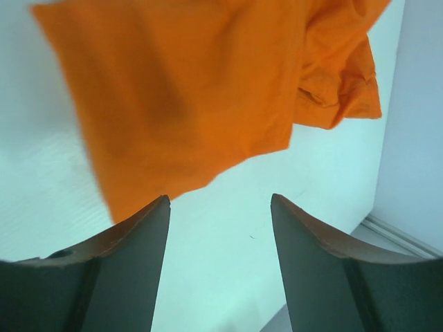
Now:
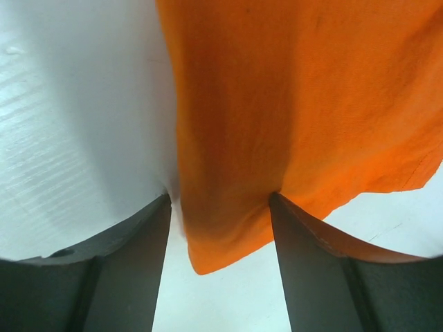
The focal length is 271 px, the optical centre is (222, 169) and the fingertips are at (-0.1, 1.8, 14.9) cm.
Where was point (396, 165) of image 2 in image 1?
[262, 131]
